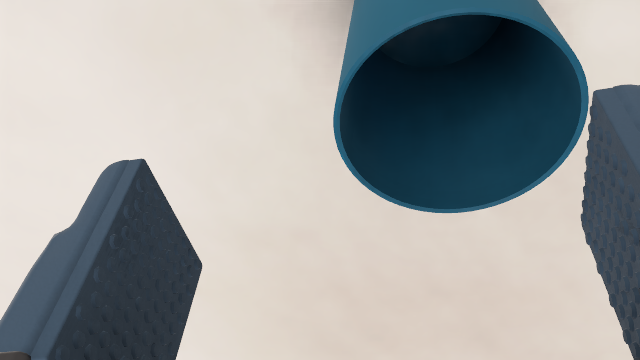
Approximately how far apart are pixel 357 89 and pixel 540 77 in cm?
6.0

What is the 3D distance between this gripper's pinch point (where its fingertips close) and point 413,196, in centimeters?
5.8

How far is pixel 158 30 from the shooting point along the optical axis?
0.25 meters

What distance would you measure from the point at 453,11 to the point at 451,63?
102mm

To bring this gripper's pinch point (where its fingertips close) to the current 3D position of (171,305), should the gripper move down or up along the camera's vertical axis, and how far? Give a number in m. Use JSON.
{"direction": "down", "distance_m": 0.027}

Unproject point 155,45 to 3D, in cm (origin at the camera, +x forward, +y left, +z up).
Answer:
(25.2, 7.3, 6.0)

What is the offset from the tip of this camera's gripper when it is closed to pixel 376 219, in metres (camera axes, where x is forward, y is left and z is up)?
(0.184, -0.021, -0.019)

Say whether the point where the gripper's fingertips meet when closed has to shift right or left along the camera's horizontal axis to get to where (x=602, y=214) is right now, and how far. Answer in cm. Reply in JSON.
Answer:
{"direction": "right", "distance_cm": 4.6}

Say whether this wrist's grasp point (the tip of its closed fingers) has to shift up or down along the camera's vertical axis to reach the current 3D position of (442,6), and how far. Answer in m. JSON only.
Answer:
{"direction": "up", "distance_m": 0.046}

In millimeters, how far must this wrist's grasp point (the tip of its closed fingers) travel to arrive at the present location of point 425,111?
97

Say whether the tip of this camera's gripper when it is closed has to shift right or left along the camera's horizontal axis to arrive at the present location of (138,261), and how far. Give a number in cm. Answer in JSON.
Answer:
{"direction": "left", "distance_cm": 4.9}

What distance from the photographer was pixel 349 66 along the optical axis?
15.4cm

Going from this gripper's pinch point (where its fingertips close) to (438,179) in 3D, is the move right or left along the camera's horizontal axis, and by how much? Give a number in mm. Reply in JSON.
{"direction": "right", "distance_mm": 29}

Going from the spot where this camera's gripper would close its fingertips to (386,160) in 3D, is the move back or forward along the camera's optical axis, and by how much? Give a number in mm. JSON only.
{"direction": "forward", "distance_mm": 61}

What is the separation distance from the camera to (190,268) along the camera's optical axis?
0.14 meters

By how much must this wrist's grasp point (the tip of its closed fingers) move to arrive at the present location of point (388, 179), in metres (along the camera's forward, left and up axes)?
(0.055, -0.012, 0.003)

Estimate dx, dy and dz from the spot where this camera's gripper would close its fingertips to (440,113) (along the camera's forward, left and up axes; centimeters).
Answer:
(8.6, -3.5, 2.8)

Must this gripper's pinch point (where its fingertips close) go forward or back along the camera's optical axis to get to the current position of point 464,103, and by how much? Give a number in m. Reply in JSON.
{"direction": "forward", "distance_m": 0.086}

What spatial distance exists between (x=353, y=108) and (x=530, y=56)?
64mm

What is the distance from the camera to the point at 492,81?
214 millimetres
